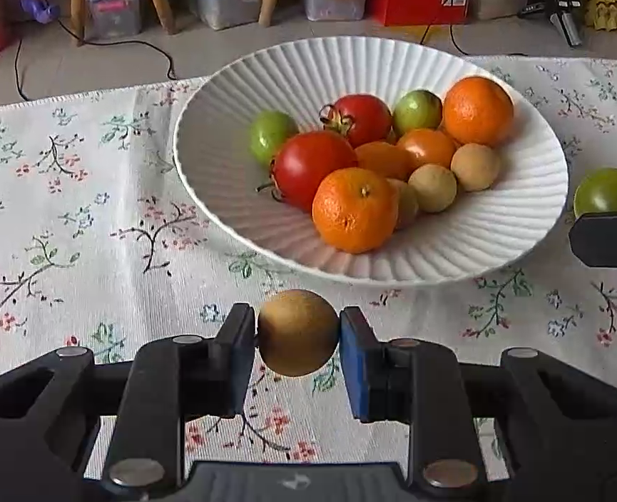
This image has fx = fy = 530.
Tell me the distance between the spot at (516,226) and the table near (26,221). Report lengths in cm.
26.0
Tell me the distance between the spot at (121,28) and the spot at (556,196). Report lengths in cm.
110.4
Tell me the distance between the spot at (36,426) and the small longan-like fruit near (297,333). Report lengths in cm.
8.0
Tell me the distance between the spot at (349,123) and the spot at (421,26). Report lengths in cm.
103.5
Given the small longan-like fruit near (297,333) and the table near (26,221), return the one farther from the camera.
table
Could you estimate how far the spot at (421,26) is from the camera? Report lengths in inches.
46.2
